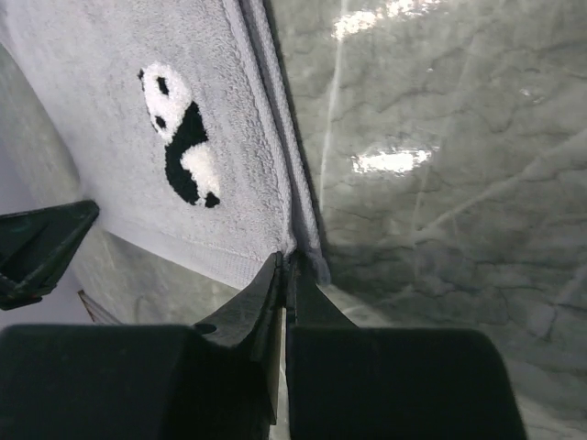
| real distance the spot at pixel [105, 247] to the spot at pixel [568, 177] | 41 centimetres |
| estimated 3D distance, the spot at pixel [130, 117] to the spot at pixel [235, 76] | 10 centimetres |
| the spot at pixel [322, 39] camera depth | 10 centimetres |
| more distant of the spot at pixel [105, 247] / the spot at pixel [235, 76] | The spot at pixel [105, 247] |
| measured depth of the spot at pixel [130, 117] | 19 centimetres |
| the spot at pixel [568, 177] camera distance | 8 centimetres |
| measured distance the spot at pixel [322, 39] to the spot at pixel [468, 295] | 8 centimetres |
